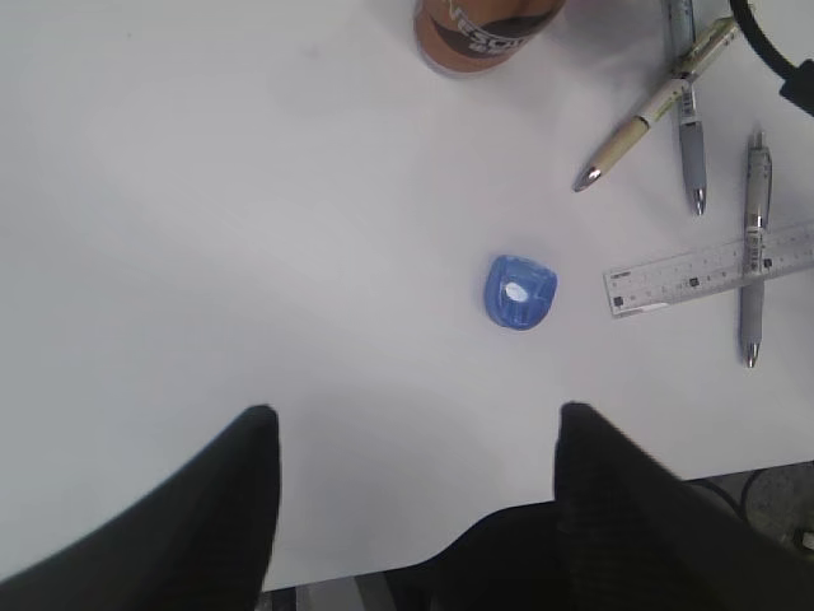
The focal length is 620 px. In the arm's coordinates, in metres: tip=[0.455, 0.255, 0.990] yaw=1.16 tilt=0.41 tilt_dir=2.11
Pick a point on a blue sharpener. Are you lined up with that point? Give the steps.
Blue sharpener: at (519, 293)
Going straight down, the gripper lands at: (311, 326)
Error right in the picture ≈ 0.114 m
Error up in the picture ≈ 0.019 m
Picture right, in the arm's axes = (cos(yaw), sin(yaw)) = (cos(1.16), sin(1.16)) = (0.399, 0.917)
Picture up, in the arm's axes = (-sin(yaw), cos(yaw)) = (-0.917, 0.399)
Move = error right · picture right + error up · picture up = 0.114 · (0.399, 0.917) + 0.019 · (-0.917, 0.399) = (0.028, 0.112) m
Goal = tip + move = (0.455, 0.255) + (0.028, 0.112) = (0.483, 0.367) m
Distance to move = √(0.028² + 0.112²) = 0.115 m
Lined up (within 0.02 m)? 0.115 ≥ 0.02, so no
